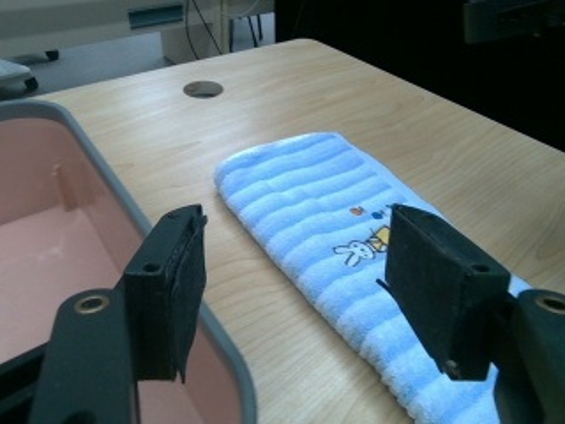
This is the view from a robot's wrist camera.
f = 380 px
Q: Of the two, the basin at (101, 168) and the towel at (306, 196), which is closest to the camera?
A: the basin
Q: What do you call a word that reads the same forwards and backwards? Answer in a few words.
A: A palindrome
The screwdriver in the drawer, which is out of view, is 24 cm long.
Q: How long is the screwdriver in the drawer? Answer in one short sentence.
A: The screwdriver is 24 cm long.
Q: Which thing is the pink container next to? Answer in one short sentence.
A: The pink container is next to the folded blue towel.
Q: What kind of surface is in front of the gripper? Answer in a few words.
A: A light wood-look tabletop
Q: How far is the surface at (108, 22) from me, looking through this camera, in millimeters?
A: about 1265 mm
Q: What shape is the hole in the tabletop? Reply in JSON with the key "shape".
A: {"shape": "round"}
